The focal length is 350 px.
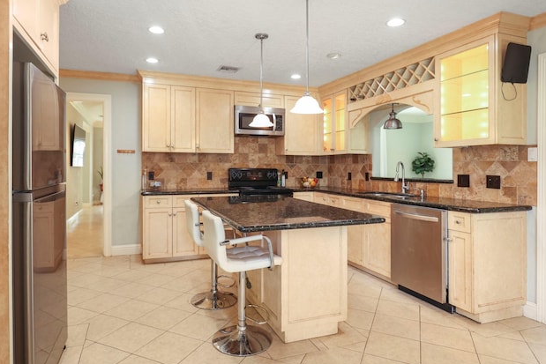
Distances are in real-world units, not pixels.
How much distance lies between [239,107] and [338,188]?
6.23ft

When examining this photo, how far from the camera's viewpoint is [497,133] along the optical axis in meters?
2.83

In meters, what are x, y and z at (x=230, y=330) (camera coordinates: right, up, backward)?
(-0.31, -1.08, -2.60)

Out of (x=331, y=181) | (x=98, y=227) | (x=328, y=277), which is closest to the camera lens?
(x=328, y=277)

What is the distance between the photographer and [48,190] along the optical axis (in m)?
1.83

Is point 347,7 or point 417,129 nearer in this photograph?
point 347,7

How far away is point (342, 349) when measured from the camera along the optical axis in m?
2.33

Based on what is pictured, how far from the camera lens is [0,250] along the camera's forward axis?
1.48m

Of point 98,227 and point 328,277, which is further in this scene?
point 98,227

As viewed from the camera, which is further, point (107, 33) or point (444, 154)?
point (444, 154)

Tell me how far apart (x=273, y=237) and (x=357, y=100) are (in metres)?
2.76

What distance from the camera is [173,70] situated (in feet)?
14.6

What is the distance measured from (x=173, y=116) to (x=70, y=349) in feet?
10.0

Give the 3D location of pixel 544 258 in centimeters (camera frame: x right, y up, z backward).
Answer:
(215, -61, -281)

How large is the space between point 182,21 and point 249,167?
9.03 ft

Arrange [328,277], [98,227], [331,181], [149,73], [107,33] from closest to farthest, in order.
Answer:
[328,277], [107,33], [149,73], [331,181], [98,227]

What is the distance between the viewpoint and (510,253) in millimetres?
2861

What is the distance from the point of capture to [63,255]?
86.4 inches

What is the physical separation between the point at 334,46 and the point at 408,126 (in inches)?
111

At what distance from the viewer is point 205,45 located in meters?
3.55

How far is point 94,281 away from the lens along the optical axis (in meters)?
3.75

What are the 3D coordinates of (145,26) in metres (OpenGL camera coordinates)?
(-1.11, 1.35, -3.07)

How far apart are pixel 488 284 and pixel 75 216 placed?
27.7 feet
